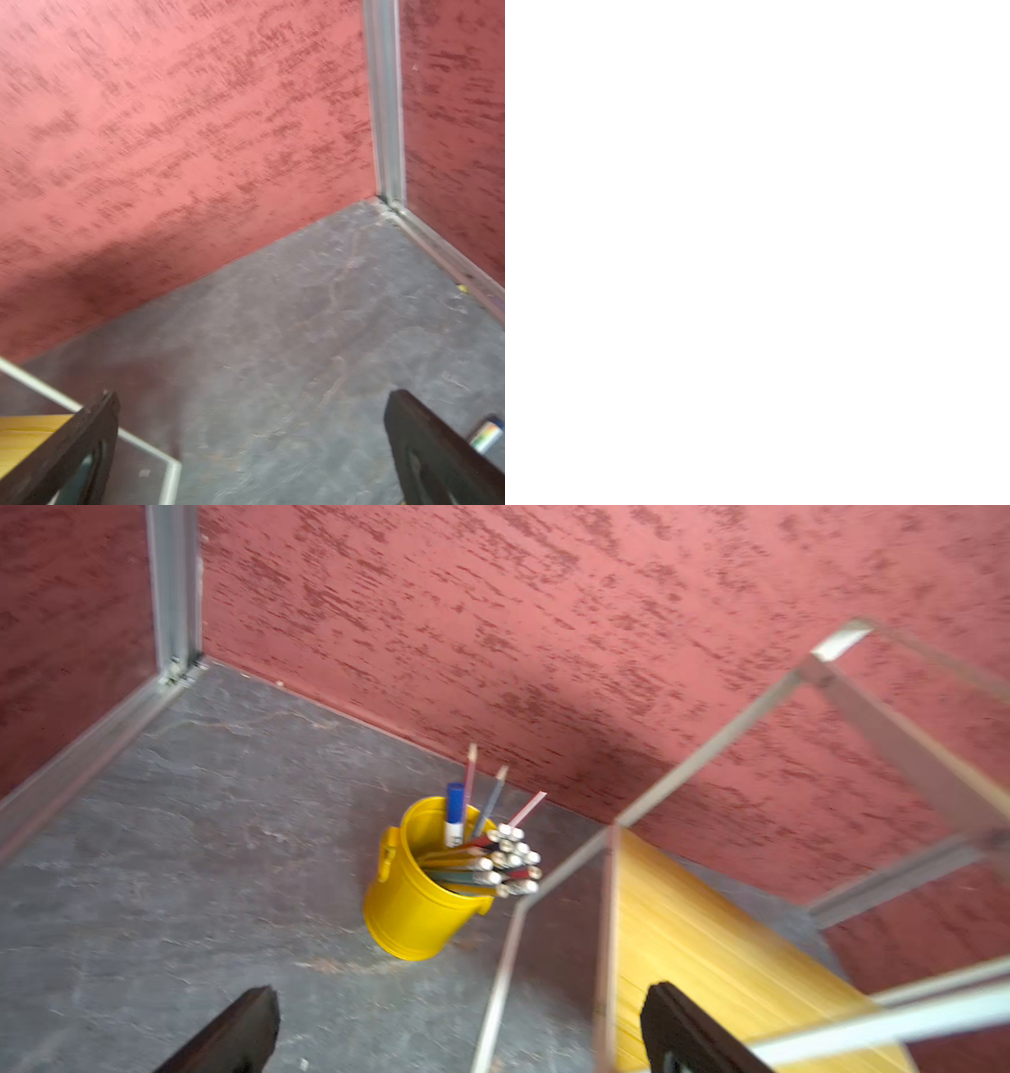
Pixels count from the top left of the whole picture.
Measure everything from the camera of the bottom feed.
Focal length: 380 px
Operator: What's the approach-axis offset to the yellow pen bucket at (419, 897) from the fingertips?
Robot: roughly 16.5 centimeters
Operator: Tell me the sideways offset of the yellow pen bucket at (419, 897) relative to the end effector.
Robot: 3.0 centimeters left
